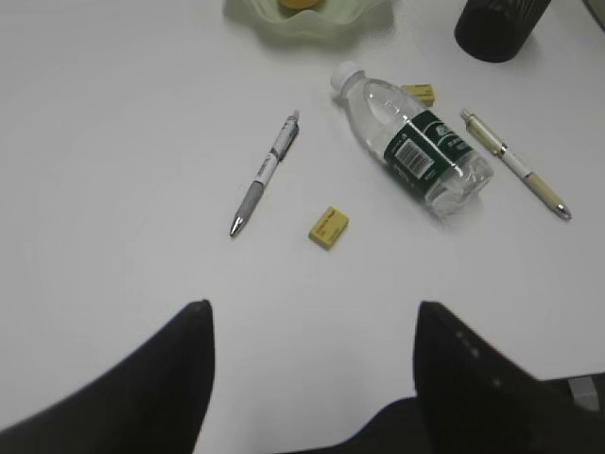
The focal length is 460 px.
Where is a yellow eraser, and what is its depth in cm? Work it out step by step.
Location: (333, 222)
Edge pixels: (317, 243), (340, 213)
Apparent size = sqrt((340 - 317)**2 + (243 - 213)**2) = 38 px
True size ~ 3.4 cm
Depth = focal length * true size / apparent size = 460 * 3.4 / 38 = 41.2 cm
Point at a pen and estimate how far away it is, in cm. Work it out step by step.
Location: (477, 128)
Edge pixels: (461, 112), (571, 218)
Apparent size = sqrt((571 - 461)**2 + (218 - 112)**2) = 153 px
True size ~ 14.4 cm
Depth = focal length * true size / apparent size = 460 * 14.4 / 153 = 43.3 cm
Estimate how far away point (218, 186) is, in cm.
41.5
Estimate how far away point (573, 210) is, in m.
0.441
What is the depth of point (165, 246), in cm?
38.3
